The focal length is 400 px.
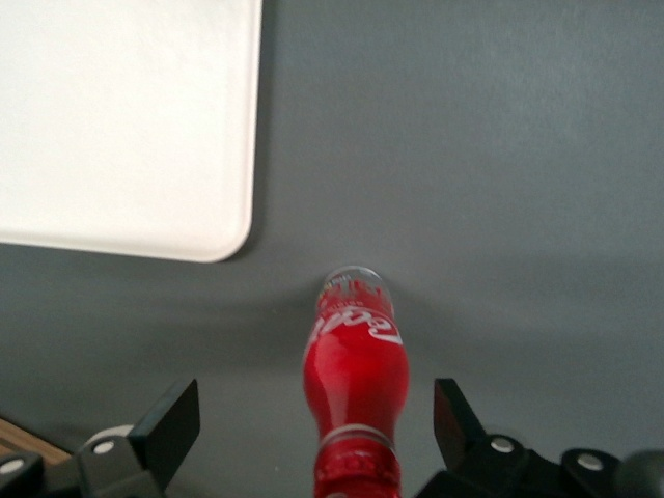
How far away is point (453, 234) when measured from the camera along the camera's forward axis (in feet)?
0.947

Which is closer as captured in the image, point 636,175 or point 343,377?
point 343,377

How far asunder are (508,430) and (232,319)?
9.39 inches

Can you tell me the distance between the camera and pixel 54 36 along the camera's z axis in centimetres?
25.9

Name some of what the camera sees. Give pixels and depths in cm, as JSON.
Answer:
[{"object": "bottle", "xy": [355, 394], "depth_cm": 15.4}]

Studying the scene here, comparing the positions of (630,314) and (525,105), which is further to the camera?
(630,314)

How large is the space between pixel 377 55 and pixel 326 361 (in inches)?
7.92

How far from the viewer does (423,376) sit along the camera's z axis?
12.27 inches

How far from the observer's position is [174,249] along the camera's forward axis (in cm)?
29.0

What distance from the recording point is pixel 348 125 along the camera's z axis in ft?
0.895

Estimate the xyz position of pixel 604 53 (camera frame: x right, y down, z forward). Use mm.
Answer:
(178, -131, 263)

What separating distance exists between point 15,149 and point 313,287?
0.751 ft

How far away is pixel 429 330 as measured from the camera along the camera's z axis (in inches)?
11.96

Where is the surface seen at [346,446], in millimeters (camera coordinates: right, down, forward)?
(3, 65, 131)

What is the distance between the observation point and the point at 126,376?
0.311 m

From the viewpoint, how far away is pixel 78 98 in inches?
10.53

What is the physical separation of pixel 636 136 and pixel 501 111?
0.317 feet

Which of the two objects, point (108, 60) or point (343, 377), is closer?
point (343, 377)
